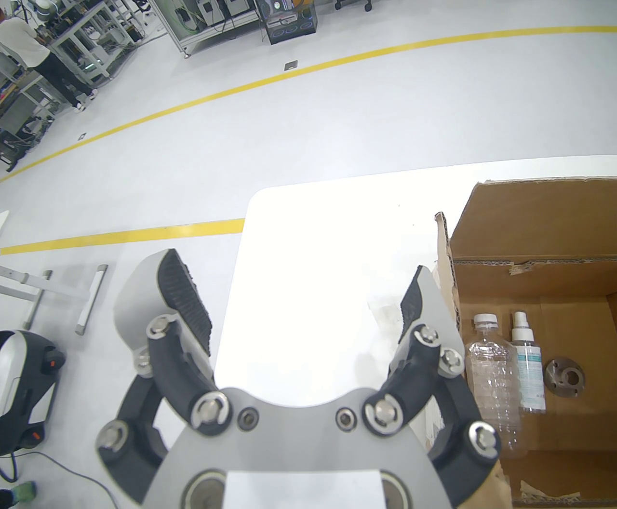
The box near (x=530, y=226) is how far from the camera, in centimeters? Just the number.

19.8

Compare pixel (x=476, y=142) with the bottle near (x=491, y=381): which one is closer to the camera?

bottle near (x=491, y=381)

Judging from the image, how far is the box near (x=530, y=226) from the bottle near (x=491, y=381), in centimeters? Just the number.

22.4

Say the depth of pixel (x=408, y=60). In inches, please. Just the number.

62.4

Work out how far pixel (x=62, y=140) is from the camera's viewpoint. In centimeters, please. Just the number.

279.1

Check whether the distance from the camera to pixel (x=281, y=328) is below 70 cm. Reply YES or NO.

YES

